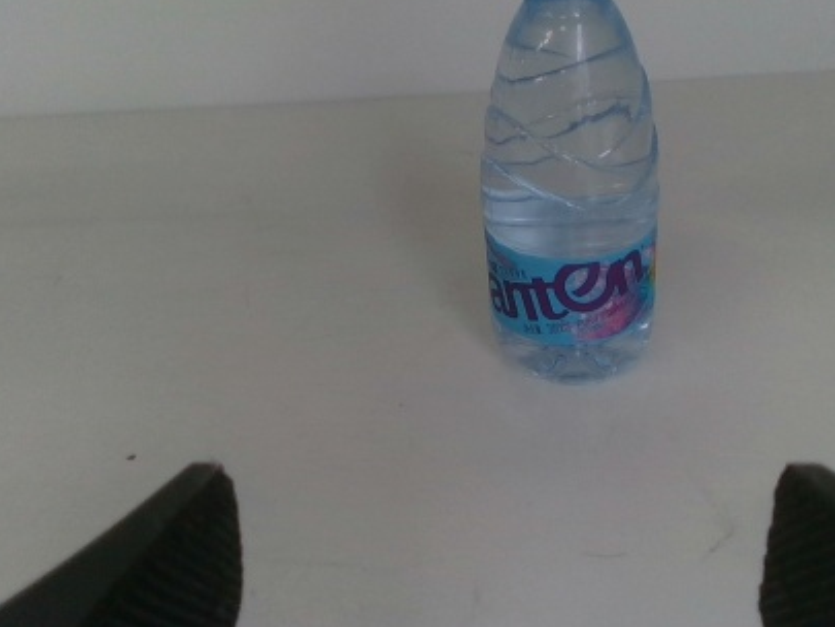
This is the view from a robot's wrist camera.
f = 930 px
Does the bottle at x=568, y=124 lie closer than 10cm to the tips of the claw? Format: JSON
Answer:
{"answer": false}
